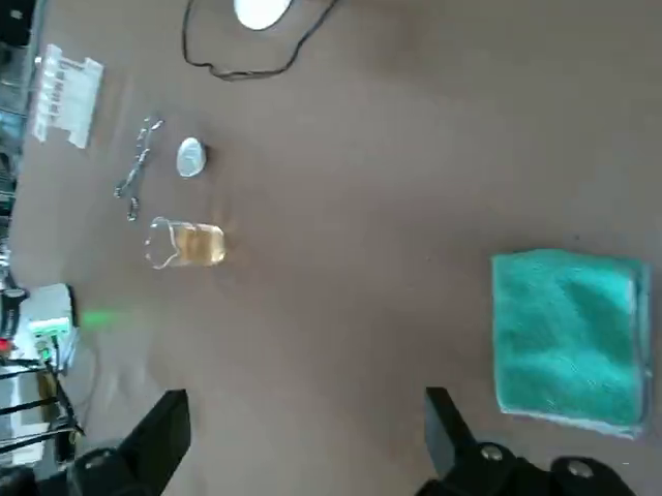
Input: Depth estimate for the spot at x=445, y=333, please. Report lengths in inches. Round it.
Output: 16 in
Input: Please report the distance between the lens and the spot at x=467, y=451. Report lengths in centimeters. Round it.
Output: 10 cm
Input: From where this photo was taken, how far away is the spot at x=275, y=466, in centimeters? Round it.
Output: 57 cm
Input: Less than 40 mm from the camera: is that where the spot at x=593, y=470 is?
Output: no
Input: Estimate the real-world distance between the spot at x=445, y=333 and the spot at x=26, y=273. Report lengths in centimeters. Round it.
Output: 147 cm
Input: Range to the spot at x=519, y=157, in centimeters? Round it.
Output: 38 cm
